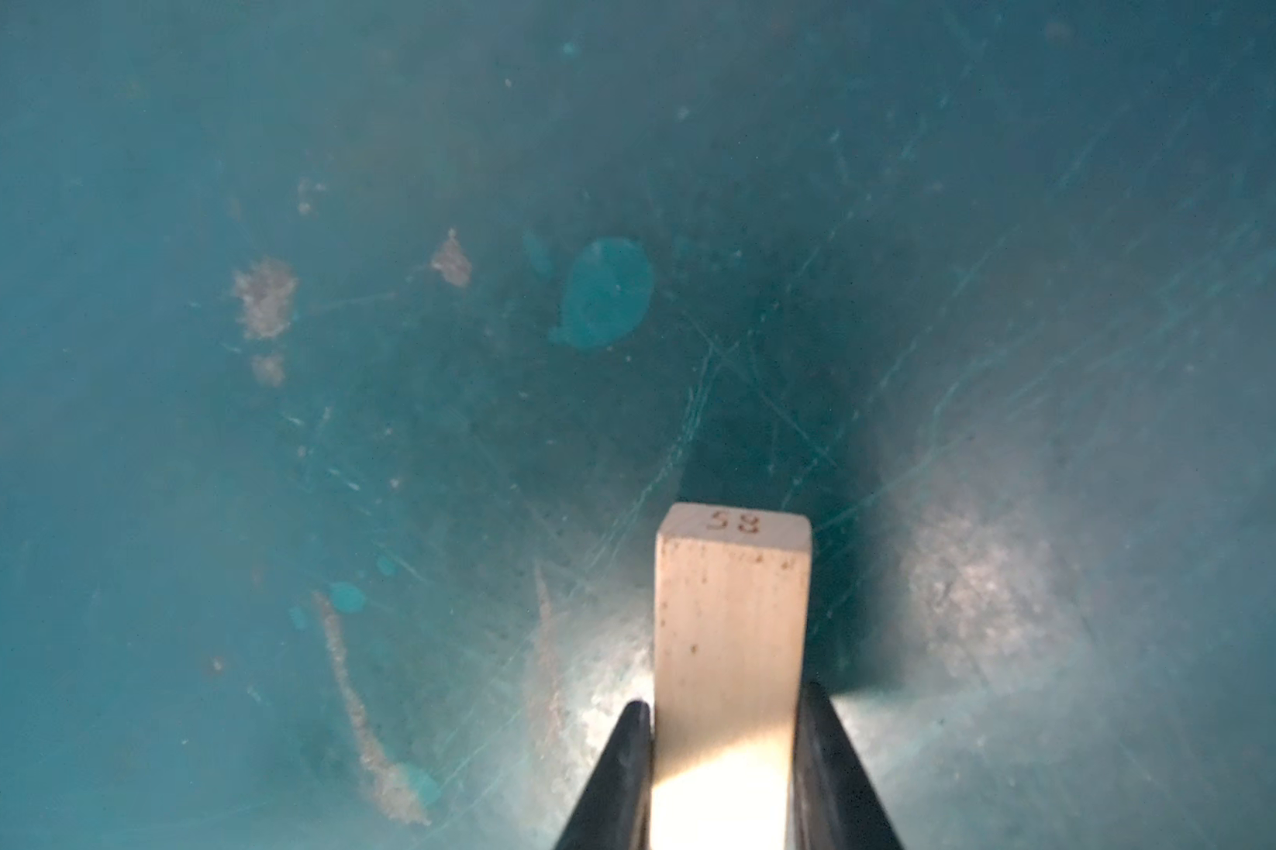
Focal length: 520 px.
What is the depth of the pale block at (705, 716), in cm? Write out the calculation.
True size ≈ 2.3 cm
Edge pixels: (654, 712), (794, 724)
Size in pixels = sqrt((794 - 654)^2 + (724 - 712)^2) = 141 px
Distance = focal length * true size / size in pixels = 520 * 2.3 / 141 = 8.5 cm
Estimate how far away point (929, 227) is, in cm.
8.1
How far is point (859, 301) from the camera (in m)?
0.085
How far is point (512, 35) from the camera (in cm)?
8.4
